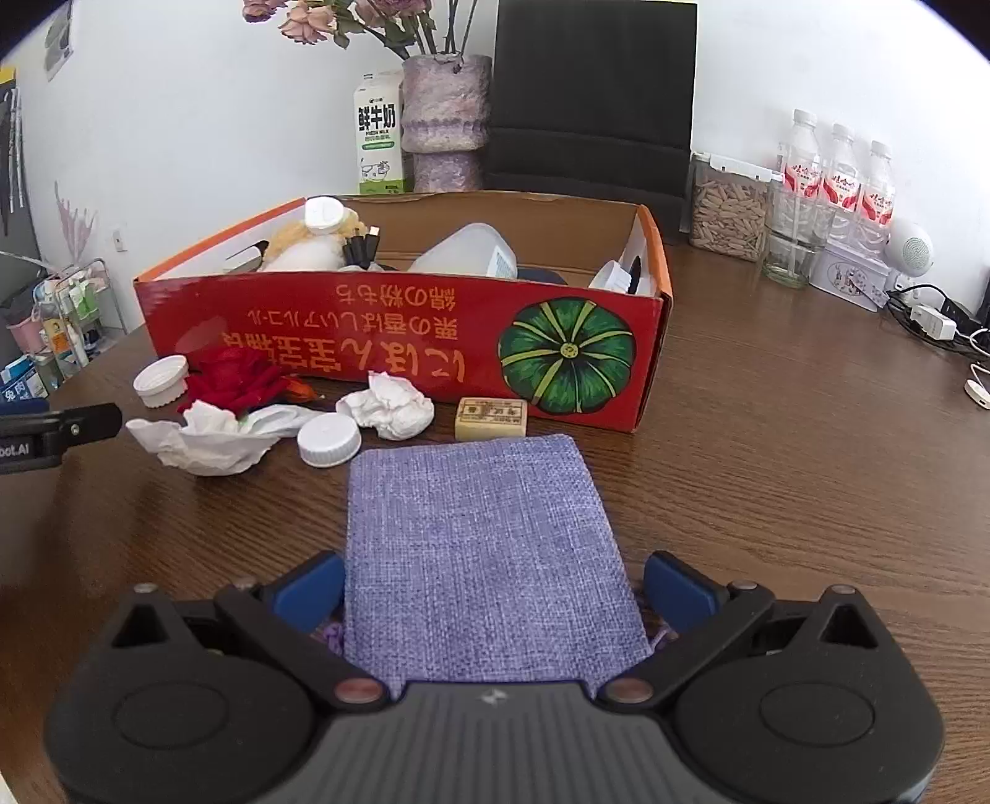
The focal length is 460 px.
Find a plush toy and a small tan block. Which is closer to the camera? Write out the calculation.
Plush toy: at (309, 245), depth ≈ 26.2 cm
Small tan block: at (492, 419), depth ≈ 20.4 cm
Compare the depths: 20.4 < 26.2
Answer: small tan block
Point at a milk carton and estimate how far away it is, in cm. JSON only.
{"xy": [378, 133], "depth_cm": 55.2}
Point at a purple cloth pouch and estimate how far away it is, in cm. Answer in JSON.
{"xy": [489, 545], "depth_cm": 14.5}
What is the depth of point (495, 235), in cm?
24.0
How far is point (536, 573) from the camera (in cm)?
13.6
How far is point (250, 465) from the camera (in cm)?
19.6
